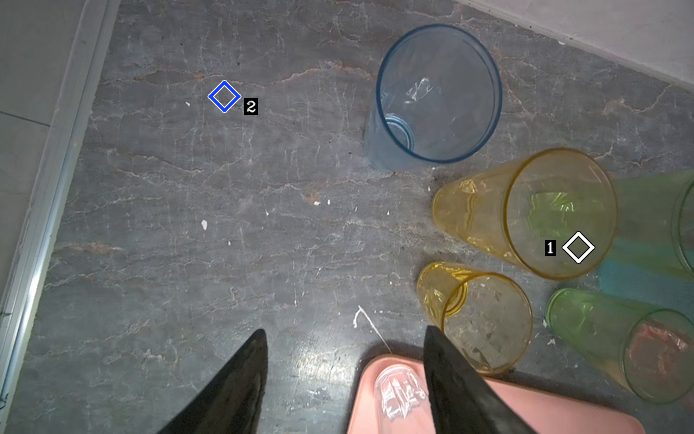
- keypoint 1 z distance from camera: 0.175 metres
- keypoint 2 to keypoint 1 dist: 0.356 metres
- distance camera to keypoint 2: 0.279 metres
